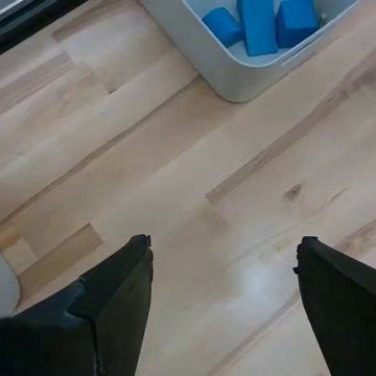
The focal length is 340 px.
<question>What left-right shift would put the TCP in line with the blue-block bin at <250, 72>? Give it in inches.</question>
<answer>1.2 to the right</answer>
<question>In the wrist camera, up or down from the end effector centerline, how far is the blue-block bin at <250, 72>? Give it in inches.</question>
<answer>2.1 up</answer>
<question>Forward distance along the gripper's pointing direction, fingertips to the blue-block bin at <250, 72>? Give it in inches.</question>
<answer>6.7</answer>
